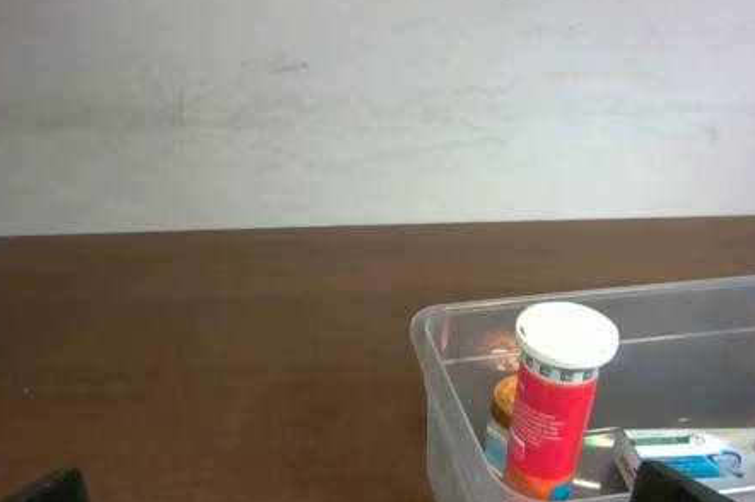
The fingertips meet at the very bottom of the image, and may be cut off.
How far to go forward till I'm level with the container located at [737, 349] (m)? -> about 0.207 m
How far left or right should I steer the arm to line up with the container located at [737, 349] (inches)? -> right by 8.6 in
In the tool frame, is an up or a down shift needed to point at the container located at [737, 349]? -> down
